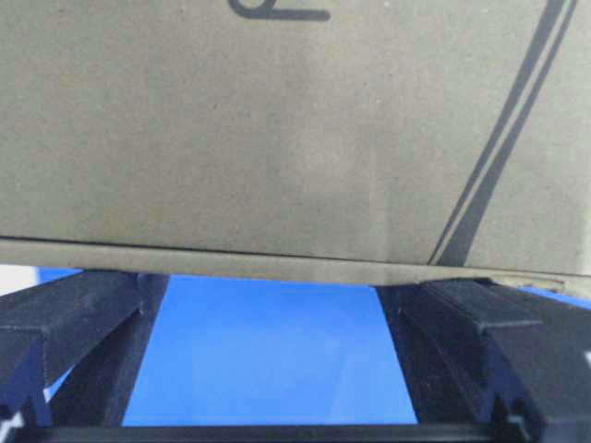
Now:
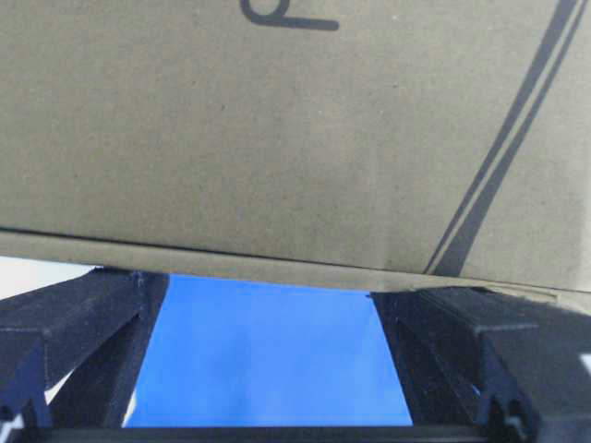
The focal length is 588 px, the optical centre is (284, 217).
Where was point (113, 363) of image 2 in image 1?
on the gripper
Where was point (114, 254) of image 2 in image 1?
moved
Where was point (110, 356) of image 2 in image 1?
on the gripper
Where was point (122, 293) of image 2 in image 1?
on the gripper
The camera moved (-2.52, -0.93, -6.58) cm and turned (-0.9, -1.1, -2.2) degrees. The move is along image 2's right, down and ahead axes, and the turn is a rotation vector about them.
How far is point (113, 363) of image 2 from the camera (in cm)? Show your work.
Match in image 1: it moves with the camera, so can't triangulate
Estimated depth: about 12.7 cm
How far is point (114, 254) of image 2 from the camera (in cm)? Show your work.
Match in image 1: it moved, so can't triangulate
Estimated depth: about 11.8 cm
